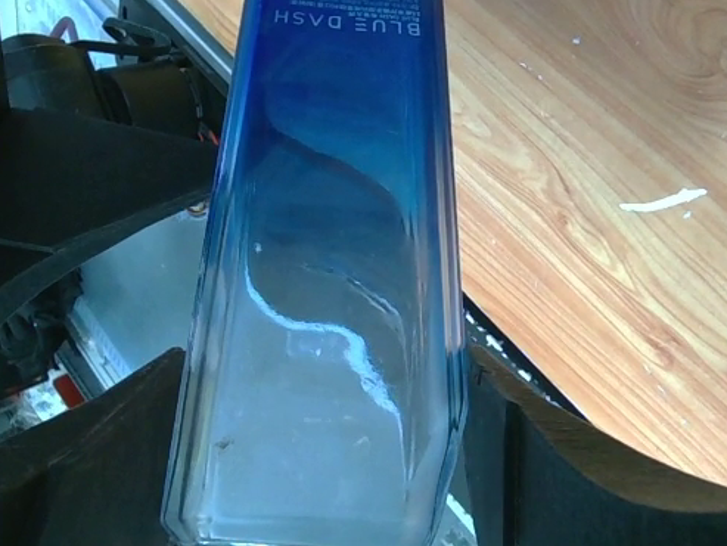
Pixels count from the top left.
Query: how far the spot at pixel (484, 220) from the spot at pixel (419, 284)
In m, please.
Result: Straight-line distance, the spot at pixel (484, 220) to the spot at pixel (419, 284): 0.184 m.
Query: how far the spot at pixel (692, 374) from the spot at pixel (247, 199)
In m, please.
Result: Straight-line distance, the spot at pixel (692, 374) to the spot at pixel (247, 199): 0.216 m.
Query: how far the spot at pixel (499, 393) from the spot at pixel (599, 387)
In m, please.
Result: Straight-line distance, the spot at pixel (499, 393) to the spot at pixel (599, 387): 0.220 m.
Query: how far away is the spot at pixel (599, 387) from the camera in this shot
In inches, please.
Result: The spot at pixel (599, 387) has a depth from the camera of 12.1 in.
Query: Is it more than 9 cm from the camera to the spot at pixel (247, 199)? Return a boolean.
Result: true
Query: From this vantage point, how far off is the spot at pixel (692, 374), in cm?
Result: The distance between the lens and the spot at pixel (692, 374) is 27.1 cm.
